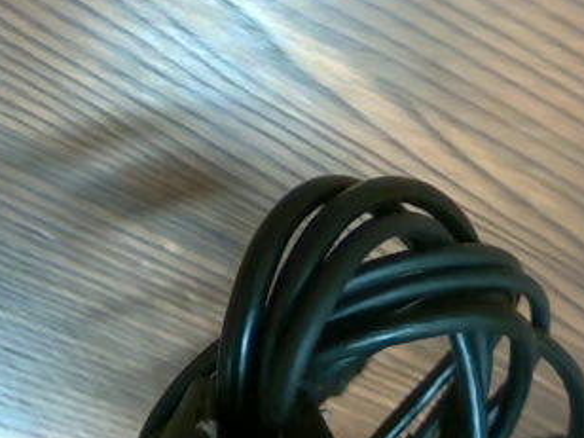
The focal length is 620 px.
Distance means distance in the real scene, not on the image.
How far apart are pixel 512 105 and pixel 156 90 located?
136mm

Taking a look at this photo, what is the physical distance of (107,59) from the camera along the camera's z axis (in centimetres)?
18.2

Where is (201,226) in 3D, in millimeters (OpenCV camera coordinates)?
(-31, 2, 207)

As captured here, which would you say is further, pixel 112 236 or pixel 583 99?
pixel 583 99

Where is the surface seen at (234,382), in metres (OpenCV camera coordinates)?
(-0.008, 0.023, 0.086)

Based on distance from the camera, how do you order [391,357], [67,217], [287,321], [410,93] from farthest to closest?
[391,357] → [410,93] → [67,217] → [287,321]

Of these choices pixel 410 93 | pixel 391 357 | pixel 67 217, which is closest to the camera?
pixel 67 217

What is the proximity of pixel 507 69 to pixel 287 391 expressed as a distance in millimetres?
187

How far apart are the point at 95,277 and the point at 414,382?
0.446ft

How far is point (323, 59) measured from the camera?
0.678 feet

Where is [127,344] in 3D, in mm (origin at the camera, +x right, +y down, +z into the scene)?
(-56, 43, 209)

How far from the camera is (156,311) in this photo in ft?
0.688

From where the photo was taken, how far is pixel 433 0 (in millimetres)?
215

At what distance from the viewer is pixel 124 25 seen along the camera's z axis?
0.596ft

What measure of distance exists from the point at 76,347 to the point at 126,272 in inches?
1.20

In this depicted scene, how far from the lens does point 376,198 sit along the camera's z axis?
0.105 m

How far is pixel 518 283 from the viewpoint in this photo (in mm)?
117

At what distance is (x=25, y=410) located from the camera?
20.3 cm

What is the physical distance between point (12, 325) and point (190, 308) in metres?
0.058

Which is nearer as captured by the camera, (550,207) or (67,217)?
(67,217)

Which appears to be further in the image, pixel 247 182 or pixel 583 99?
pixel 583 99

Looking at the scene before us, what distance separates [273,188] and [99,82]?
0.067 meters

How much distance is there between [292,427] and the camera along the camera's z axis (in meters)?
0.078
